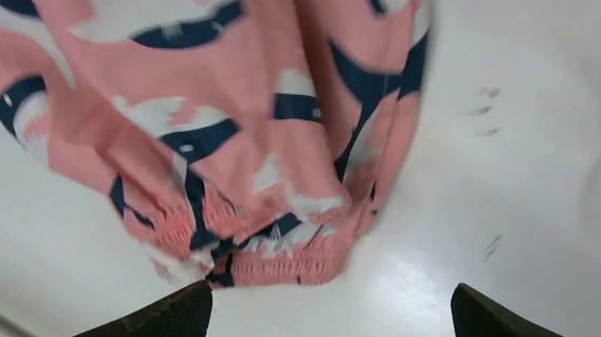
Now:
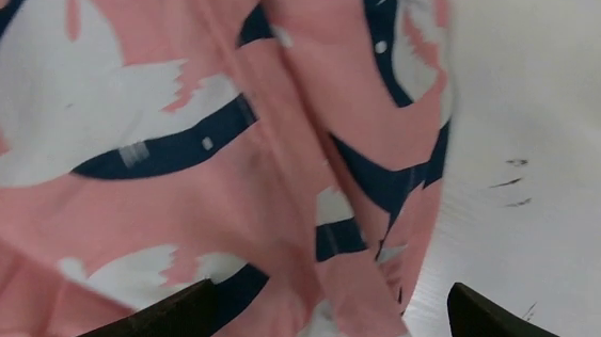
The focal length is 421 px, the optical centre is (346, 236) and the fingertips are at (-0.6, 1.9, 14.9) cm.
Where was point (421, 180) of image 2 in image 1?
[394, 89]
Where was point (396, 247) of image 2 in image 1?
[371, 148]
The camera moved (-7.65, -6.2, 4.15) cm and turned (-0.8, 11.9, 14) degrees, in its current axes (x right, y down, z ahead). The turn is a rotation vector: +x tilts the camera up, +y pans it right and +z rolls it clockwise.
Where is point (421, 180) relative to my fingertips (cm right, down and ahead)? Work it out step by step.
In image 1: (394, 89)
Lens distortion: small
Without the rotation = (394, 89) rotated by (0.8, -11.9, -14) degrees = (269, 85)
Shift in x = 269 - 421 = -152 px
Pixels from centre = 269 - 346 = -77 px
Depth = (focal length * move right - pixels from centre * move ahead) / shift = (421 * (-7.65) - (-77) * 4.15) / (-152) = (-3220.65 - (-319.55)) / (-152) = -2901.1 / (-152) = 19.1 cm
Right of the camera = (x - centre x) * depth / focal length = (421 - 346) * 19.1 / 421 = 3.4 cm
Down from the camera = (y - centre y) * depth / focal length = (180 - 236) * 19.1 / 421 = -2.5 cm
From the fingertips = (right, down, depth) - fingertips = (3.4, -2.5, 19.1) - (-0.6, 1.9, 14.9) = (4.0, -4.4, 4.2) cm
If I closed now, would that point be between the fingertips? no
